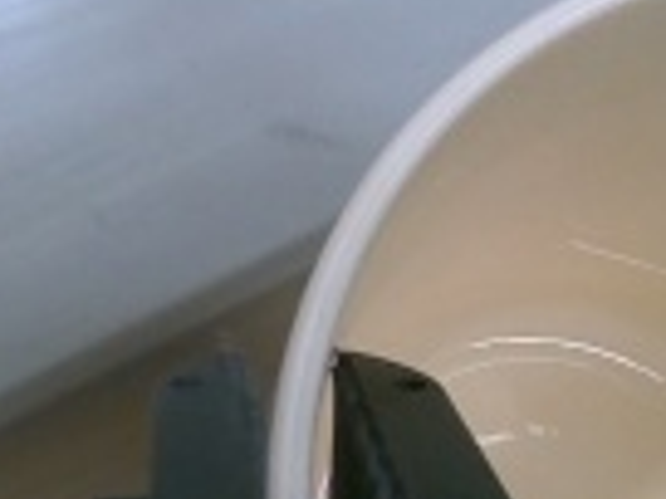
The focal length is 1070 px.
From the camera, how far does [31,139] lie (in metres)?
0.211

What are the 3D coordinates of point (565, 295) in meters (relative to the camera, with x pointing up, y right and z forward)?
(-0.008, 0.036, 0.175)

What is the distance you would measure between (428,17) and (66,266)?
10.4cm

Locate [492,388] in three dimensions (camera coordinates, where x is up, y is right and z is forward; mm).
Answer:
(-23, 25, 176)

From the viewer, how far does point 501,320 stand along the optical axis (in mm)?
174

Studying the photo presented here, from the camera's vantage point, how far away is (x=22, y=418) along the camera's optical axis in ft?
0.634

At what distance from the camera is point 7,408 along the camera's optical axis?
18.2cm

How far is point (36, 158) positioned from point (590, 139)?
0.368 feet

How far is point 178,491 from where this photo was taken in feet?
0.270

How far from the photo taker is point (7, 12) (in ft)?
0.754

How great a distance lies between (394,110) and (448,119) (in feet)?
0.426

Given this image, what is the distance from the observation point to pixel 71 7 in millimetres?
233

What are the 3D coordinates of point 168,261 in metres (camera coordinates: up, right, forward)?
(-0.002, -0.031, 0.200)

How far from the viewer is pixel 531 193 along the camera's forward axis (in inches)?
5.93

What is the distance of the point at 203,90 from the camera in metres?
0.226
